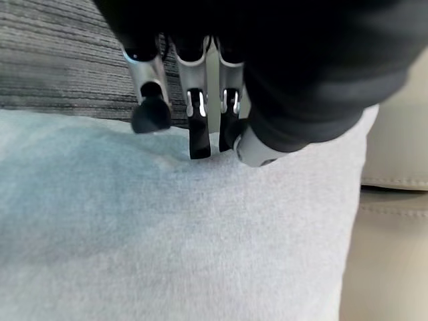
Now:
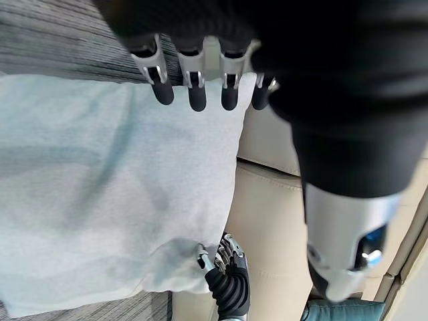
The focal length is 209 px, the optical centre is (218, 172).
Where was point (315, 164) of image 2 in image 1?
on the gripper
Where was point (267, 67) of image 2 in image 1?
on the gripper
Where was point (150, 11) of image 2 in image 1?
on the gripper
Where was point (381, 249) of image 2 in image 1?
on the gripper
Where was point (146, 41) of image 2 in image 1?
on the gripper
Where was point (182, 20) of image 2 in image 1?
on the gripper
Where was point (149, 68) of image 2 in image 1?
on the gripper
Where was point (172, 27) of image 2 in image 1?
on the gripper
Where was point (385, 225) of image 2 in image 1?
on the gripper
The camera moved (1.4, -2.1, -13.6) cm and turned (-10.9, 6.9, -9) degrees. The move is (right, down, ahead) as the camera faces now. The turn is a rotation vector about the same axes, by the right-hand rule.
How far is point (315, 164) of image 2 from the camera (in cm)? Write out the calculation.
Same point in image 1: it moves with the camera, so can't triangulate
Depth: about 6.4 cm
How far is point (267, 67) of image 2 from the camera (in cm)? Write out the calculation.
Same point in image 1: it moves with the camera, so can't triangulate
Depth: about 6.1 cm
